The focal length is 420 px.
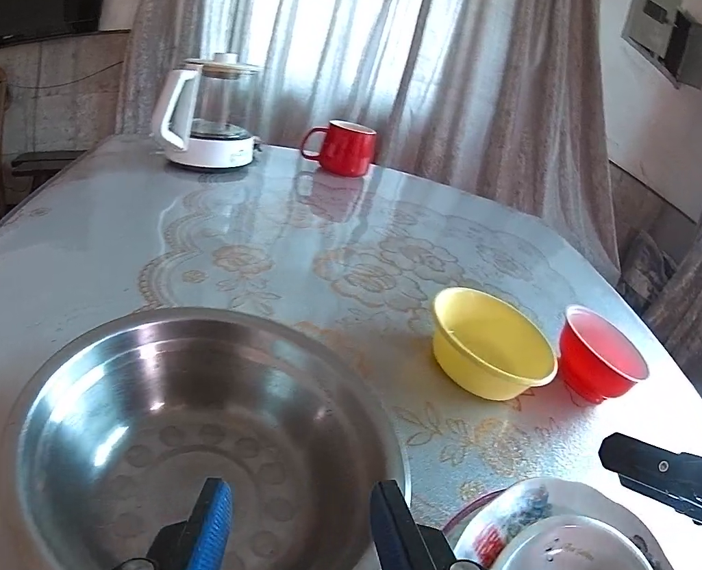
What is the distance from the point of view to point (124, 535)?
0.478ft

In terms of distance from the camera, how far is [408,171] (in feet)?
6.218

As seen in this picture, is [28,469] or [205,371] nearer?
[28,469]

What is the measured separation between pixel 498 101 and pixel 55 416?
1.918m

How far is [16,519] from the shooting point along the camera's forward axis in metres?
0.093

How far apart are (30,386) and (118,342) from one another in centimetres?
5.2

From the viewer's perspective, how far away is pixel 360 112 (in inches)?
68.60

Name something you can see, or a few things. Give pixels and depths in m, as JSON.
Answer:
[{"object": "steel basin", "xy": [138, 408], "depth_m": 0.197}]

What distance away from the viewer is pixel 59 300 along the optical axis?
0.881 ft

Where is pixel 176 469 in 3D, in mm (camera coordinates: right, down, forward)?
(-89, 92, 185)

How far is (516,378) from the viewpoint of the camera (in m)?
0.275

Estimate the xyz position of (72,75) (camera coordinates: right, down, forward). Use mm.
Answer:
(-1187, -1055, 1452)

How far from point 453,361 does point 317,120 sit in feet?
5.309

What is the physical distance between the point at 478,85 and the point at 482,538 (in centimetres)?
184.3

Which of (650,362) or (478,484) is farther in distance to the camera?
(650,362)

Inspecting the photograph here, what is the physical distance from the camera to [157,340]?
0.201m

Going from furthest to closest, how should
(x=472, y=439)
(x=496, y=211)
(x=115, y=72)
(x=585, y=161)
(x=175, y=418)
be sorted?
(x=585, y=161), (x=115, y=72), (x=496, y=211), (x=472, y=439), (x=175, y=418)

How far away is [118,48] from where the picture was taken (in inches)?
56.51
